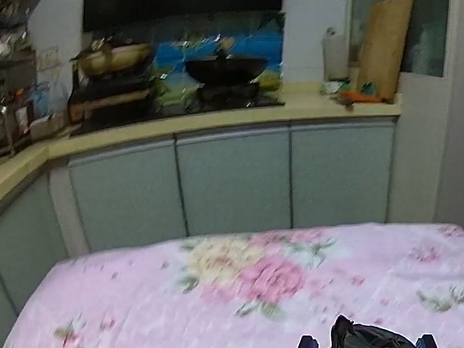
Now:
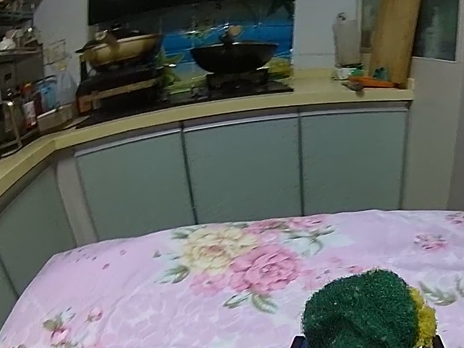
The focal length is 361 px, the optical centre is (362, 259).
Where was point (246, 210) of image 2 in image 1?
[237, 222]
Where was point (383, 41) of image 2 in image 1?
[371, 56]
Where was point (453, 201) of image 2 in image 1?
[439, 214]
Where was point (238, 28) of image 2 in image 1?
[230, 41]
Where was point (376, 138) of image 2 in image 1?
[363, 152]
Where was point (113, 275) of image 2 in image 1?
[122, 284]
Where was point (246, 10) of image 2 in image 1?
[238, 22]
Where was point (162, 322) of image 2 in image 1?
[176, 330]
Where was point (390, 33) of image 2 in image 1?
[379, 49]
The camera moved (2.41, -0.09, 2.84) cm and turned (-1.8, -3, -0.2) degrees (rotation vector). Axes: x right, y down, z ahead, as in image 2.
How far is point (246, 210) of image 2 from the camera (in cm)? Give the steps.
Match in image 1: (237, 222)
Lens distortion: too large to triangulate
Estimated depth: about 113.3 cm
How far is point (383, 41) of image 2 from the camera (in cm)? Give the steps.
Match in image 1: (371, 56)
Lens distortion: too large to triangulate
Estimated depth: about 115.2 cm
